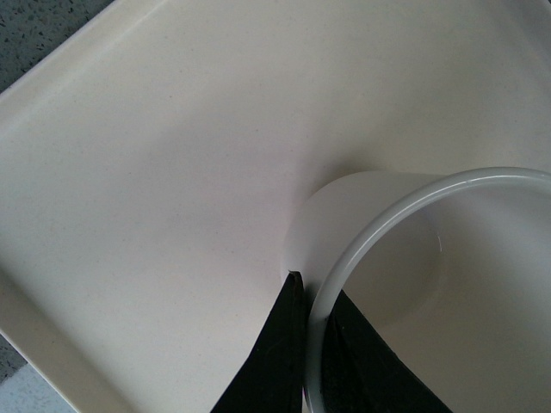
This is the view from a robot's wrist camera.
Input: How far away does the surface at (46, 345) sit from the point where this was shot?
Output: 0.166 metres
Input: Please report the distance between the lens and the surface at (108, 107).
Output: 0.167 metres
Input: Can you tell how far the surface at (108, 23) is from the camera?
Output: 0.166 metres
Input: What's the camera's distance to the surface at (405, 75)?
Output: 0.174 metres
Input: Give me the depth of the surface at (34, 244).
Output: 0.167 metres
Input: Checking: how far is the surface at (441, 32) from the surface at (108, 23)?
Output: 0.167 metres
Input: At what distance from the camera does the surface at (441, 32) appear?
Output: 0.175 metres
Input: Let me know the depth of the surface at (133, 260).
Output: 0.170 metres
